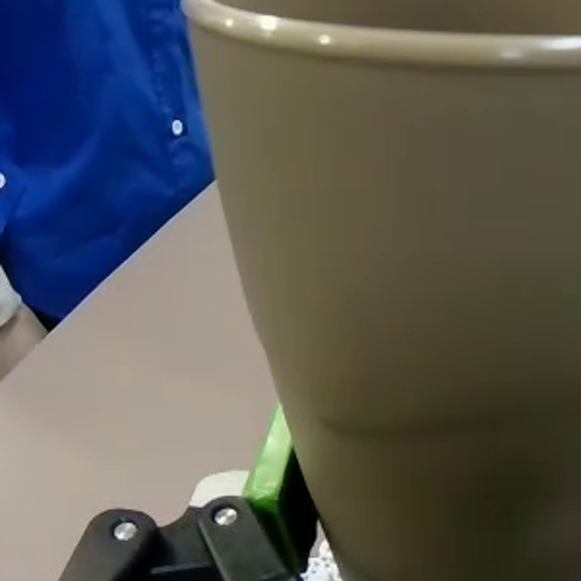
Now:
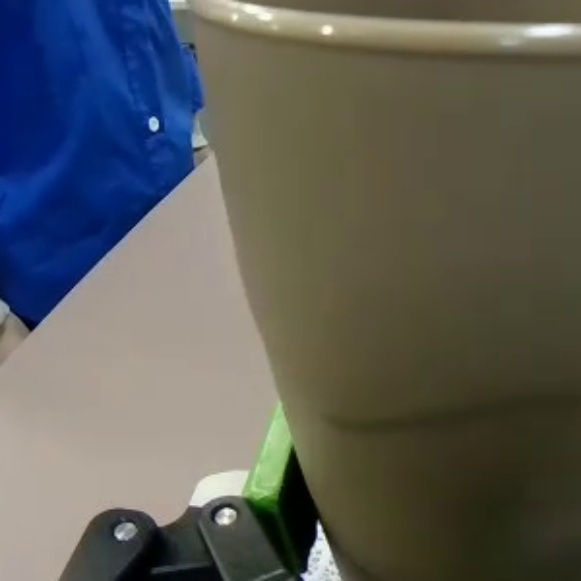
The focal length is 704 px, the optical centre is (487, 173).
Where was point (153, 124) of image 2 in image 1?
[177, 127]
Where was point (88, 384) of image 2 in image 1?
[97, 397]
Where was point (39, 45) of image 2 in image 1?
[67, 43]
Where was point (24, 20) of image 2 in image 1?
[53, 18]
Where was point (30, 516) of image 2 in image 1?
[34, 526]
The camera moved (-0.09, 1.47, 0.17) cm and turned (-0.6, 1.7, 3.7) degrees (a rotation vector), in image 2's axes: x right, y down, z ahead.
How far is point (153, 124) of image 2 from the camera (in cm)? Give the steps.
Same point in image 1: (177, 127)
Lens distortion: too large to triangulate
Estimated depth ~ 57.8 cm
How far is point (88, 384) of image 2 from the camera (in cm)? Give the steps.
Same point in image 1: (97, 397)
Lens distortion: too large to triangulate
Estimated depth ~ 23.7 cm
